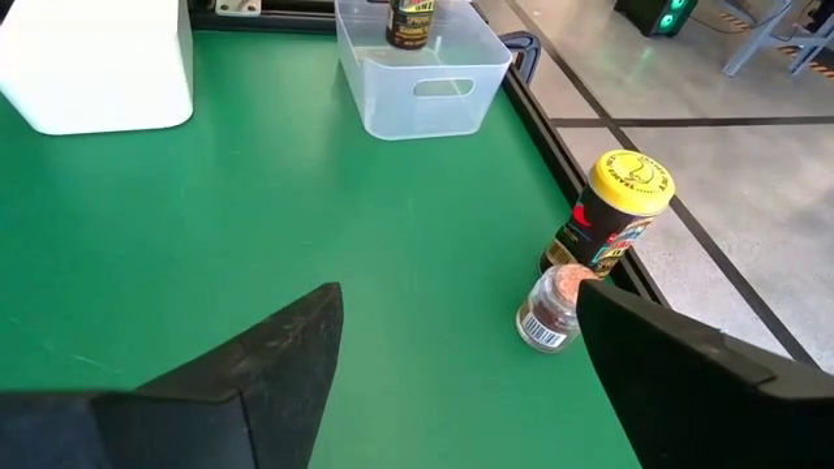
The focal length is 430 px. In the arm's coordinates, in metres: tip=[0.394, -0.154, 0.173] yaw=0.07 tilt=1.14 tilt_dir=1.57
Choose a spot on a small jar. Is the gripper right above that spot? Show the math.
Small jar: pixel (554, 310)
Where the gripper would land: below the picture
Offset right in the picture: about 0.095 m
Offset up in the picture: about 0.087 m
Picture right, in the arm's axes = (cos(yaw), sin(yaw)) = (cos(0.07), sin(0.07)) = (0.998, 0.070)
Picture up, in the arm's axes = (-sin(yaw), cos(yaw)) = (-0.070, 0.998)
Move = offset right * picture right + offset up * picture up = 0.095 * (0.998, 0.070) + 0.087 * (-0.070, 0.998) = (0.089, 0.093) m
Goal = tip + move = (0.394, -0.154) + (0.089, 0.093) = (0.483, -0.061) m
Distance to move = sqrt(0.089^2 + 0.093^2) = 0.129 m
Lined up (within 0.02 m)? 0.129 >= 0.02, so no
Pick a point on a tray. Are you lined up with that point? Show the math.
Tray: pixel (424, 78)
Where the gripper would land: below the picture
Offset right in the picture: about 0.008 m
Offset up in the picture: about 0.287 m
Picture right, in the arm's axes = (cos(yaw), sin(yaw)) = (cos(0.07), sin(0.07)) = (0.998, 0.070)
Picture up, in the arm's axes = (-sin(yaw), cos(yaw)) = (-0.070, 0.998)
Move = offset right * picture right + offset up * picture up = 0.008 * (0.998, 0.070) + 0.287 * (-0.070, 0.998) = (-0.012, 0.287) m
Goal = tip + move = (0.394, -0.154) + (-0.012, 0.287) = (0.382, 0.133) m
Distance to move = sqrt((-0.012)^2 + 0.287^2) = 0.287 m
Lined up (within 0.02 m)? 0.287 >= 0.02, so no
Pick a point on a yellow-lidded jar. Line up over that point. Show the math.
Yellow-lidded jar: pixel (624, 201)
Where the gripper would land: below the picture
Offset right in the picture: about 0.123 m
Offset up in the picture: about 0.126 m
Picture right, in the arm's axes = (cos(yaw), sin(yaw)) = (cos(0.07), sin(0.07)) = (0.998, 0.070)
Picture up, in the arm's axes = (-sin(yaw), cos(yaw)) = (-0.070, 0.998)
Move = offset right * picture right + offset up * picture up = 0.123 * (0.998, 0.070) + 0.126 * (-0.070, 0.998) = (0.114, 0.134) m
Goal = tip + move = (0.394, -0.154) + (0.114, 0.134) = (0.508, -0.020) m
Distance to move = sqrt(0.114^2 + 0.134^2) = 0.176 m
Lined up to begin with (within 0.02 m)? 0.176 >= 0.02, so no
